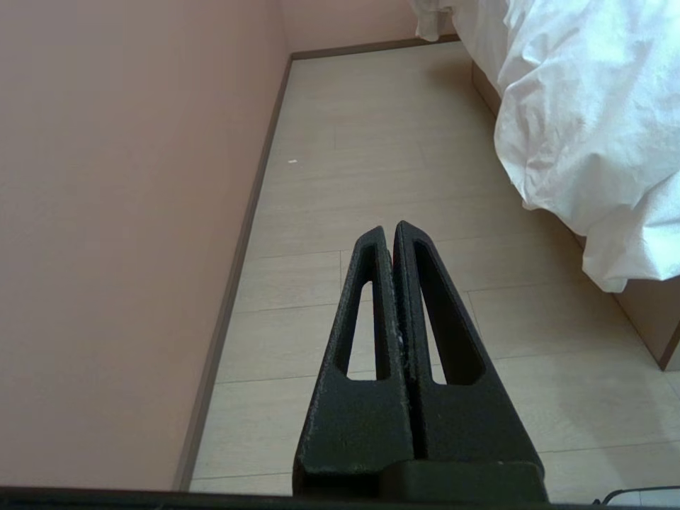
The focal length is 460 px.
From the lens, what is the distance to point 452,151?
156.7 centimetres

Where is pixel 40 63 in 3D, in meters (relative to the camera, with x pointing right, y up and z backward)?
(-0.353, 0.226, -0.544)

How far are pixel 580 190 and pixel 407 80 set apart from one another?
1.75m

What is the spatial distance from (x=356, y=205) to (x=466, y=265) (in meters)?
0.41

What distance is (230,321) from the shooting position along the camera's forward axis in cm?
108.9

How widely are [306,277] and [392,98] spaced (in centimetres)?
112.6

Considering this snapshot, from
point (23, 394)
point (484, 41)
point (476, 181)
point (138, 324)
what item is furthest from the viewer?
point (476, 181)

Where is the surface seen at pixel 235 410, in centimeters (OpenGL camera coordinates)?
(-20.5, -30.8, -90.1)

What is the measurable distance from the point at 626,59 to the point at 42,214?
67.0 cm

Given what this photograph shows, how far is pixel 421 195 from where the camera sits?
139.0cm

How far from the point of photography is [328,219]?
135.5 centimetres

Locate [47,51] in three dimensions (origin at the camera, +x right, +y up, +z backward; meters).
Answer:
(-0.353, 0.246, -0.557)

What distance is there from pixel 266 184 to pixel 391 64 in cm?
117.0

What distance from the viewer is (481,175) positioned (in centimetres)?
142.8

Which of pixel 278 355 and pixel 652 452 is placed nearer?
pixel 652 452

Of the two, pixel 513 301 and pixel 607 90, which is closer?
pixel 607 90

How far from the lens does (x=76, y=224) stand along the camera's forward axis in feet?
1.90

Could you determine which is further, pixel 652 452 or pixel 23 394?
pixel 652 452

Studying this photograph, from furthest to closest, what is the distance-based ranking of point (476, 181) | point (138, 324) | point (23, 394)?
point (476, 181) > point (138, 324) > point (23, 394)

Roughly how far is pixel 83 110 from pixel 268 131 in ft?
3.77

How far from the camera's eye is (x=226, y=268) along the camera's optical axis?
3.709 ft

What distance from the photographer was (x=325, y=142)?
1732mm

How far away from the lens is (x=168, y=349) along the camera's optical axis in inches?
31.34
